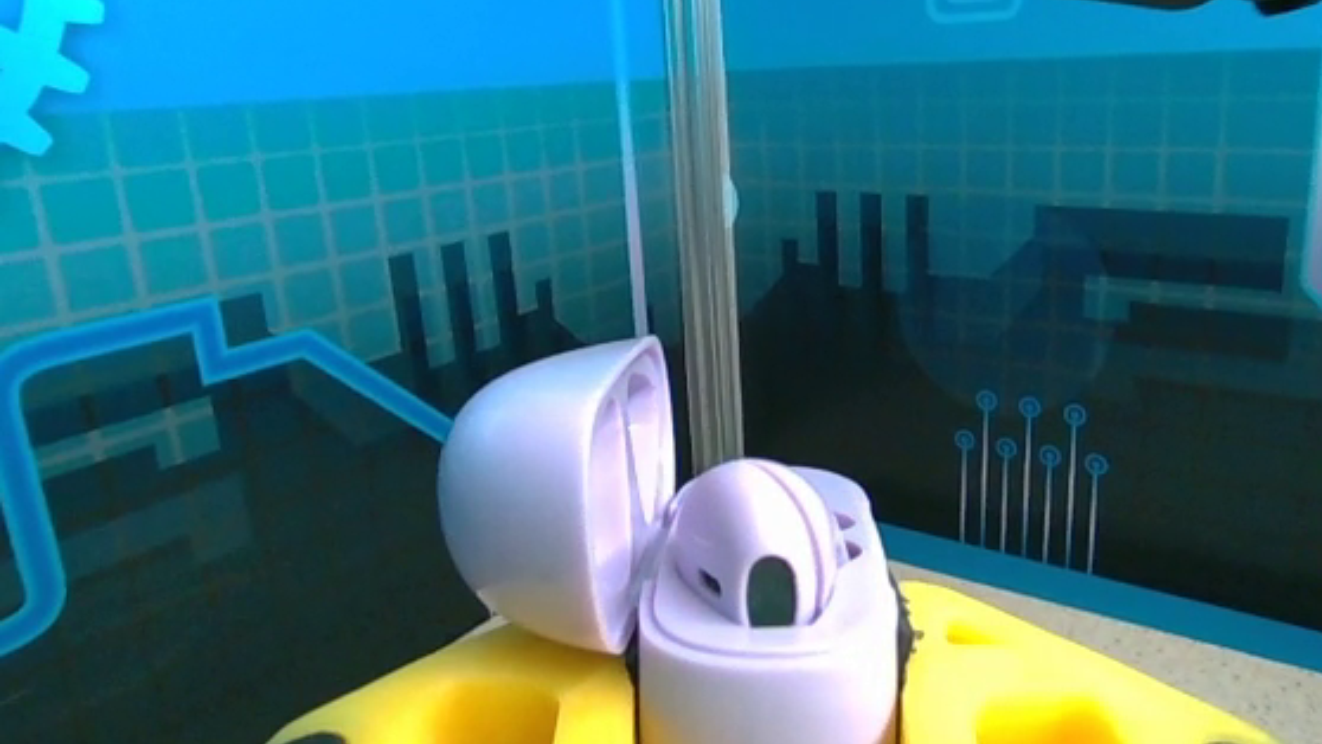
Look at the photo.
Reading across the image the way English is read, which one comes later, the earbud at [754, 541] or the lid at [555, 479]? the earbud
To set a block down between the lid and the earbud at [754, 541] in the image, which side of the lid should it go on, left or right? right
